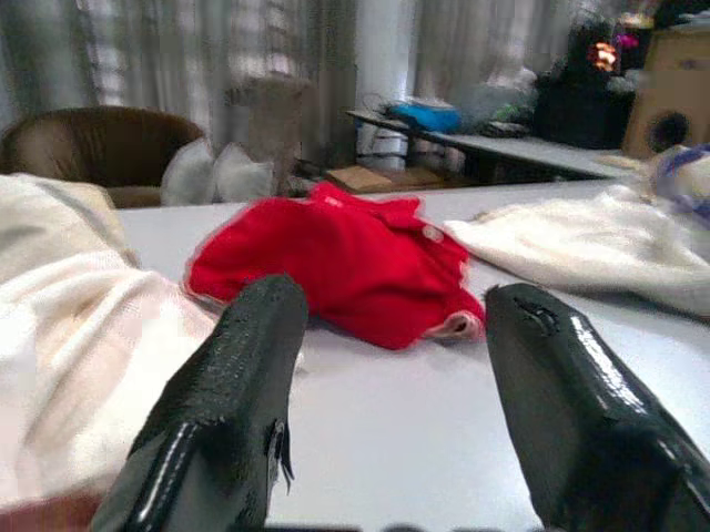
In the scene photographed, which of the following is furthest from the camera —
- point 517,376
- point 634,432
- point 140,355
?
point 140,355

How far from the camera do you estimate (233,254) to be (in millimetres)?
328

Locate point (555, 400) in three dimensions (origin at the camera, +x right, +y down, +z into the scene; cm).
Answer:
(3.1, 2.0, 6.9)

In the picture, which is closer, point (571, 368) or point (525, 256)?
point (571, 368)

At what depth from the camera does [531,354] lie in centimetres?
7.7

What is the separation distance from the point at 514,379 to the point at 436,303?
253 millimetres

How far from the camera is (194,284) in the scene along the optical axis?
326 millimetres

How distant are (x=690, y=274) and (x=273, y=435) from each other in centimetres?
44.3

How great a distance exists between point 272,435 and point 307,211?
0.257 meters

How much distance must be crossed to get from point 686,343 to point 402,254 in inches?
9.46

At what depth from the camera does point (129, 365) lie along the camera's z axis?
225 mm

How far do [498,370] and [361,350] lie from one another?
0.763 feet

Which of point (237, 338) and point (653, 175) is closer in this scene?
point (237, 338)

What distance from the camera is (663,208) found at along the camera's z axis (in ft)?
1.645

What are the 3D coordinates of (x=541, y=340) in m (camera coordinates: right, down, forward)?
(0.031, 0.012, 0.075)

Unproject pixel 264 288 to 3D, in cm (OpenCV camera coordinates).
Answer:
(-1.8, 0.4, 8.9)

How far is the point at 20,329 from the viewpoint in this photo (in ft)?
0.587

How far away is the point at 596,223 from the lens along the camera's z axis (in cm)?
51.3

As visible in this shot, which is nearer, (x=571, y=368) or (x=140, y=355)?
(x=571, y=368)

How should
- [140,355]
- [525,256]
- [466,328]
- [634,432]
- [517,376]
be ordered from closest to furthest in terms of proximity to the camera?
1. [634,432]
2. [517,376]
3. [140,355]
4. [466,328]
5. [525,256]

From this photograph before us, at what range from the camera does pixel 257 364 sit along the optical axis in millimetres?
67

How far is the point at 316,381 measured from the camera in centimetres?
28.9

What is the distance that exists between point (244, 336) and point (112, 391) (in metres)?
0.169
